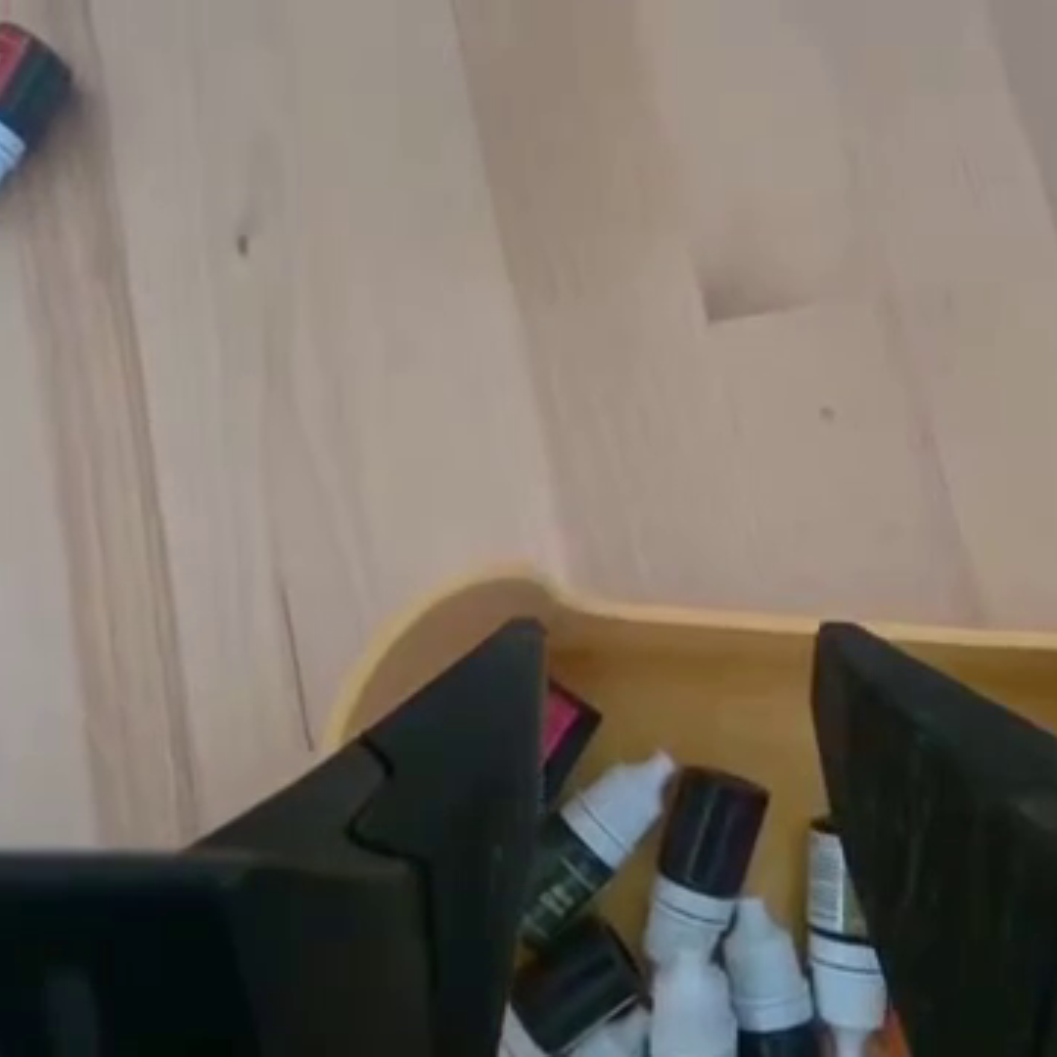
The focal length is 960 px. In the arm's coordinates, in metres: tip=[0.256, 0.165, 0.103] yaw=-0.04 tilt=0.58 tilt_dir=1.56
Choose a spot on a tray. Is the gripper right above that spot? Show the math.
Tray: pixel (656, 635)
Going straight down, the gripper lands at: (638, 715)
Offset right in the image ≈ 0.002 m
Offset up in the image ≈ 0.015 m
Image right, in the arm's axes = (cos(yaw), sin(yaw)) = (cos(-0.04), sin(-0.04)) = (0.999, -0.040)
Image up, in the arm's axes = (-sin(yaw), cos(yaw)) = (0.040, 0.999)
Move = offset right × image right + offset up × image up = 0.002 × (0.999, -0.040) + 0.015 × (0.040, 0.999) = (0.003, 0.015) m
Target = tip + move = (0.256, 0.165) + (0.003, 0.015) = (0.259, 0.180) m
Distance to move = √(0.003² + 0.015²) = 0.015 m
Lined up (within 0.02 m)? 0.015 < 0.02, so yes
